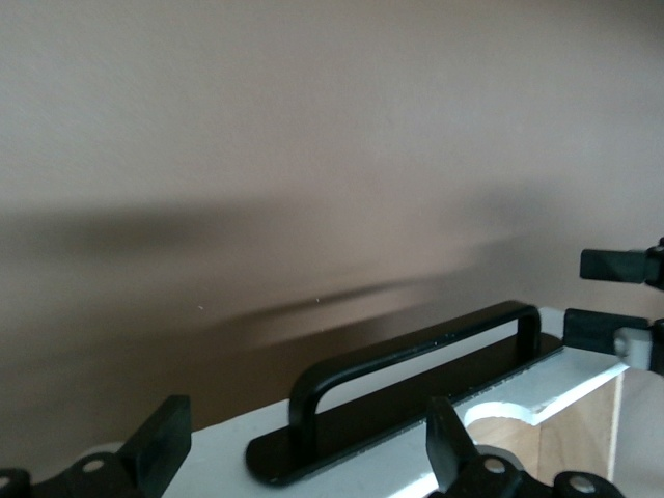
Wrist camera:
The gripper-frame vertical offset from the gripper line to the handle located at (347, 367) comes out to 2 mm up.
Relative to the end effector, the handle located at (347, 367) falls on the right.
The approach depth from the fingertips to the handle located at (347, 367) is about 36 mm.
